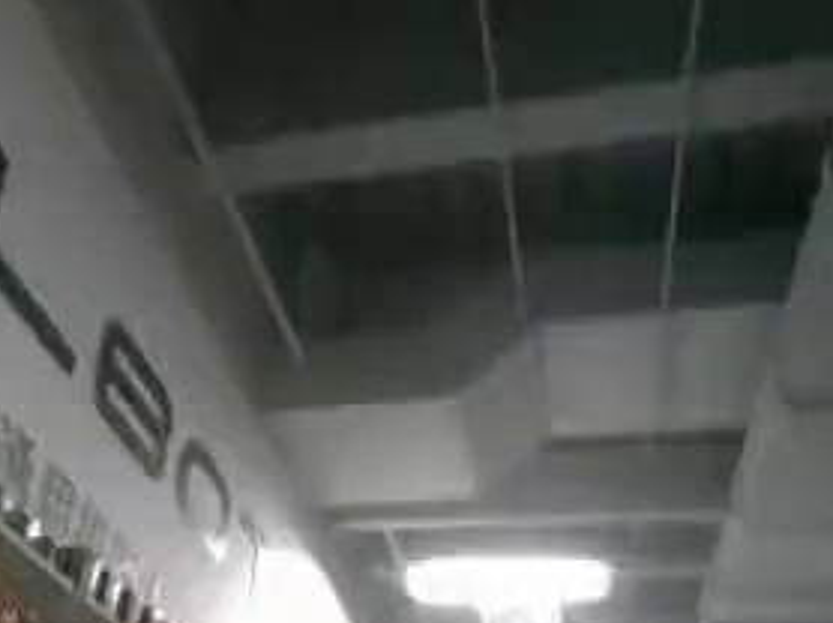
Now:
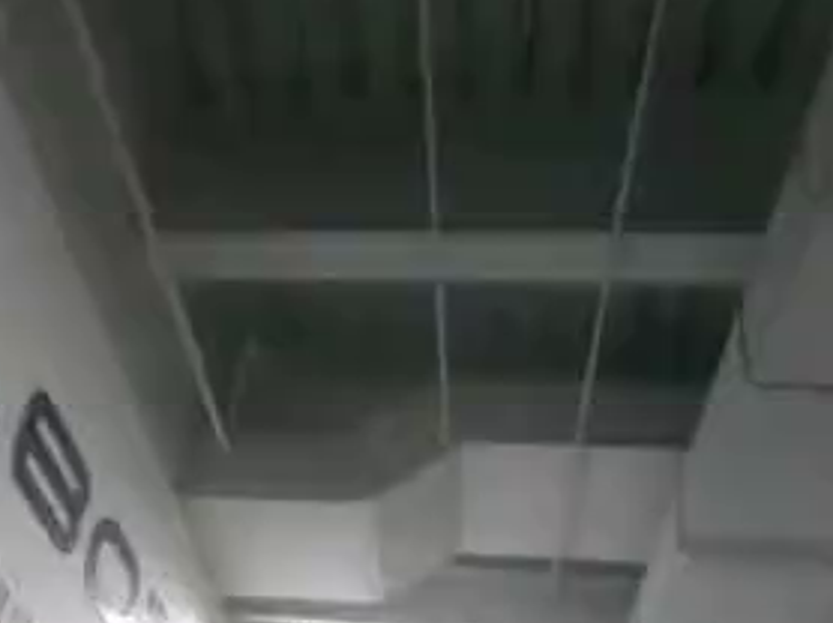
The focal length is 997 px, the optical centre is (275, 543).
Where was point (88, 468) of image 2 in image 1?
[167, 393]
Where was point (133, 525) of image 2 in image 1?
[218, 445]
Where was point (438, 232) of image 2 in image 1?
[499, 105]
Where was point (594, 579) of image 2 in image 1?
[692, 450]
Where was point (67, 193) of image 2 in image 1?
[115, 116]
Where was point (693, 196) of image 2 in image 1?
[770, 26]
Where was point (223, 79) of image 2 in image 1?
out of view
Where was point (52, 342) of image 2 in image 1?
[119, 271]
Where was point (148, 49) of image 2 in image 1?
out of view
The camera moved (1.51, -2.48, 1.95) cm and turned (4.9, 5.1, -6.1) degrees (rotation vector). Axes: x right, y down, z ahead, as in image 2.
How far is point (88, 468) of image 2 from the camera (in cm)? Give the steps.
Match in image 1: (167, 393)
Lens distortion: small
Without the rotation = (167, 393) rotated by (-4.9, -5.1, 6.1) degrees = (90, 462)
Parallax in y = 462 − 468 = -6 px, too small to triangulate
Depth ≈ 395.8 cm
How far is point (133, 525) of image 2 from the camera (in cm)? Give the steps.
Match in image 1: (218, 445)
Lens distortion: small
Without the rotation = (218, 445) rotated by (-4.9, -5.1, 6.1) degrees = (135, 520)
Parallax in y = 520 − 525 = -5 px, too small to triangulate
Depth ≈ 448.3 cm
